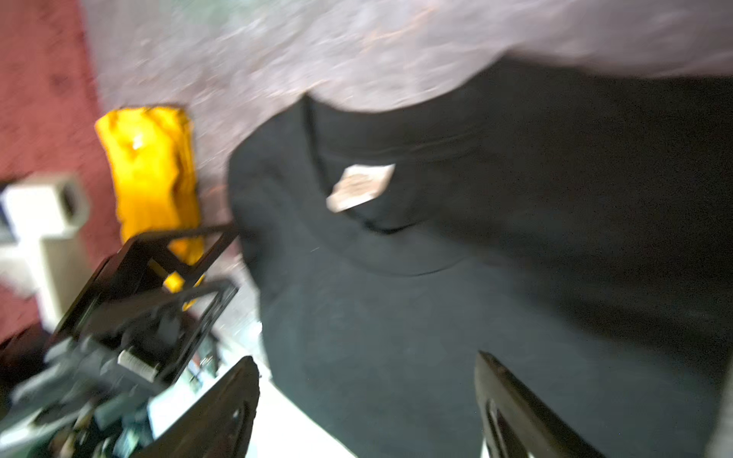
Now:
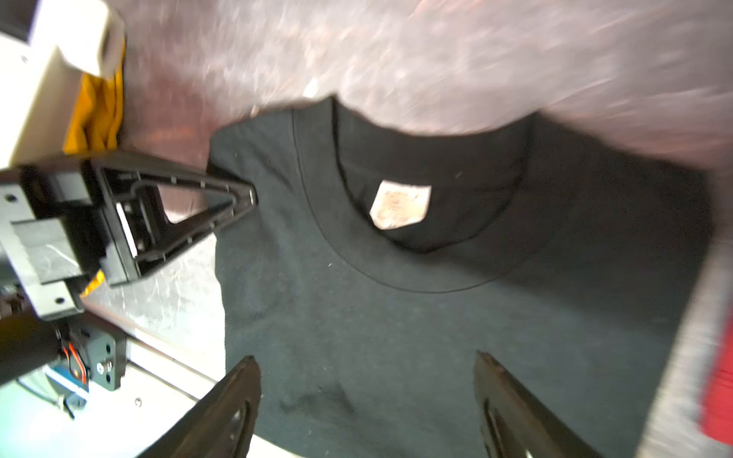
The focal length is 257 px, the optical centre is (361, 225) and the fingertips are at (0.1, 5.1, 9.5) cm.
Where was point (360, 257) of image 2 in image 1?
[338, 240]
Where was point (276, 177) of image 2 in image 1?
[270, 177]
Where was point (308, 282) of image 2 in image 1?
[301, 267]
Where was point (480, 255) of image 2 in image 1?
[451, 229]
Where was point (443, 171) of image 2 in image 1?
[407, 143]
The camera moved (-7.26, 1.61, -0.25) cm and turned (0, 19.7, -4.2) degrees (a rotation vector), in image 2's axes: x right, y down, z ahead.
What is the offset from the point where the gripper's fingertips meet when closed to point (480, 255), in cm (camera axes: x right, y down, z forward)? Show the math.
Same point in image 1: (451, 229)
Lens distortion: small
With the camera's turn undone = (451, 229) rotated by (0, -19.7, 4.2) degrees = (359, 232)
Disparity in x = 359 − 480 = -121 px
Pixels from centre = 359 − 361 = -2 px
Depth = (focal length × move right − pixels from centre × move ahead) / disparity = (257 × (-7.26) − (-2) × (-0.25)) / (-121) = (-1865.82 − 0.5) / (-121) = -1866.32 / (-121) = 15.4 cm
Right of the camera = (x − centre x) × depth / focal length = (480 − 361) × 15.4 / 257 = 7.1 cm
Down from the camera = (y − centre y) × depth / focal length = (255 − 225) × 15.4 / 257 = 1.8 cm
From the fingertips = (right, down, depth) − fingertips = (7.1, 1.8, 15.4) − (0.1, 5.1, 9.5) = (7.0, -3.3, 5.9) cm
Is that point where the fingertips would close? no
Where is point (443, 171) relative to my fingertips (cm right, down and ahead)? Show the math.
Same point in image 1: (407, 143)
Lens distortion: small
With the camera's turn undone = (407, 143) rotated by (0, -19.7, 4.2) degrees = (324, 144)
Disparity in x = 324 − 443 = -119 px
Pixels from centre = 324 − 361 = -37 px
Depth = (focal length × move right − pixels from centre × move ahead) / disparity = (257 × (-7.26) − (-37) × (-0.25)) / (-119) = (-1865.82 − 9.25) / (-119) = -1875.07 / (-119) = 15.8 cm
Right of the camera ≈ 5.0 cm
Down from the camera ≈ -3.1 cm
From the fingertips = (right, down, depth) − fingertips = (5.0, -3.1, 15.8) − (0.1, 5.1, 9.5) = (4.9, -8.2, 6.3) cm
Is that point where the fingertips would close? no
